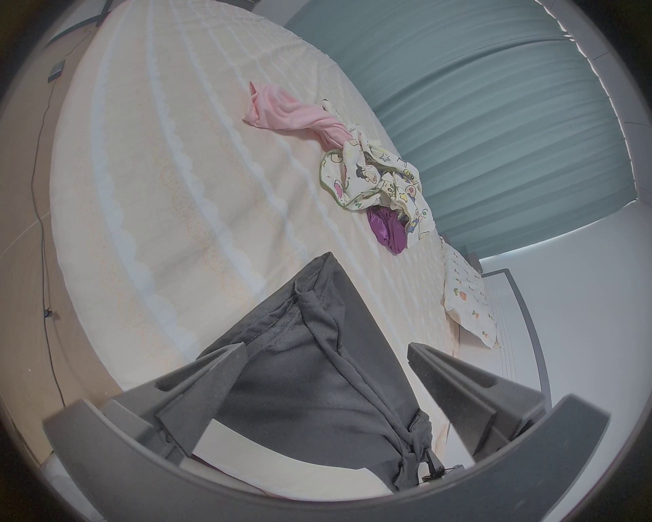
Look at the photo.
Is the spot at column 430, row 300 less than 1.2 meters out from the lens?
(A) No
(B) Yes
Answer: (B) Yes
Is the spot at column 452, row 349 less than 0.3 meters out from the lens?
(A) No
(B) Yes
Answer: (A) No
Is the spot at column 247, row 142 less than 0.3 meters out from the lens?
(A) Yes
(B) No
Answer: (A) Yes
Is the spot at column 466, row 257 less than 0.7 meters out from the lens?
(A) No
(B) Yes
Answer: (A) No
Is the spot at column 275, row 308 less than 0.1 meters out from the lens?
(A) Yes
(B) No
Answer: (B) No
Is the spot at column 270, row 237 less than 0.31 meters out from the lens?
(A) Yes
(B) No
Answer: (A) Yes
